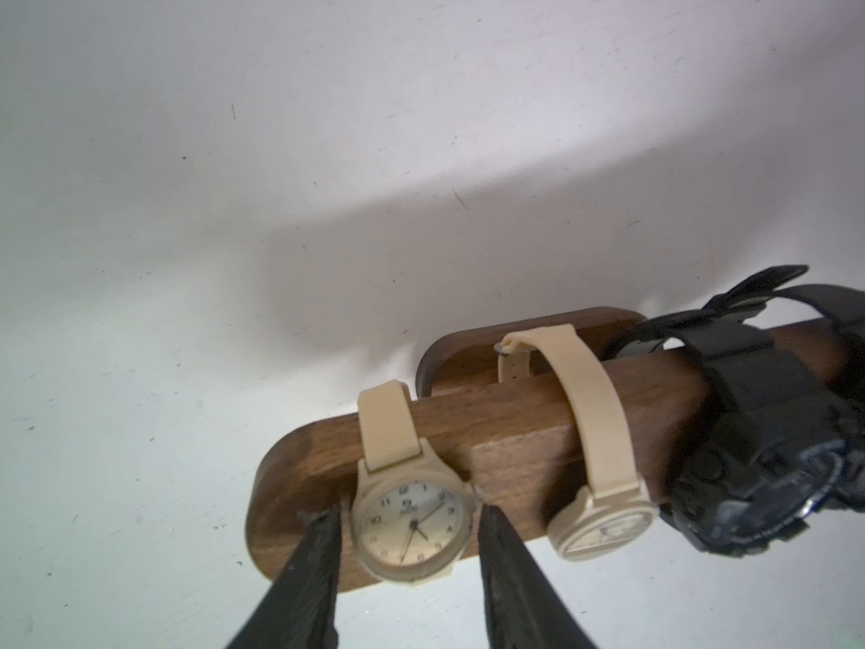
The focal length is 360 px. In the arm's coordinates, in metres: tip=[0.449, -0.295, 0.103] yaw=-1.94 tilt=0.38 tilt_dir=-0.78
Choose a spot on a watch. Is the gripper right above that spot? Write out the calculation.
Watch: pixel (414, 524)
Going straight down, the gripper lands at: (413, 525)
Error right in the image ~ 0.000 m
Error up in the image ~ 0.003 m
Image right, in the arm's axes = (cos(yaw), sin(yaw)) = (cos(-1.94), sin(-1.94)) = (-0.361, -0.933)
Image up, in the arm's axes = (-sin(yaw), cos(yaw)) = (0.933, -0.361)
Move = error right * image right + error up * image up = 0.000 * (-0.361, -0.933) + 0.003 * (0.933, -0.361) = (0.003, -0.001) m
Target = tip + move = (0.449, -0.295) + (0.003, -0.001) = (0.452, -0.296) m
Distance to move = sqrt(0.003**2 + (-0.001)**2) = 0.003 m
Lined up (within 0.02 m)? 0.003 < 0.02, so yes
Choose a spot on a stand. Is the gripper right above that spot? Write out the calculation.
Stand: pixel (512, 443)
Going straight down, the gripper lands at: (413, 525)
Error right in the image ~ 0.027 m
Error up in the image ~ 0.018 m
Image right, in the arm's axes = (cos(yaw), sin(yaw)) = (cos(-1.94), sin(-1.94)) = (-0.361, -0.933)
Image up, in the arm's axes = (-sin(yaw), cos(yaw)) = (0.933, -0.361)
Move = error right * image right + error up * image up = 0.027 * (-0.361, -0.933) + 0.018 * (0.933, -0.361) = (0.007, -0.032) m
Target = tip + move = (0.449, -0.295) + (0.007, -0.032) = (0.456, -0.327) m
Distance to move = sqrt(0.007**2 + (-0.032)**2) = 0.033 m
Lined up (within 0.02 m)? 0.033 >= 0.02, so no
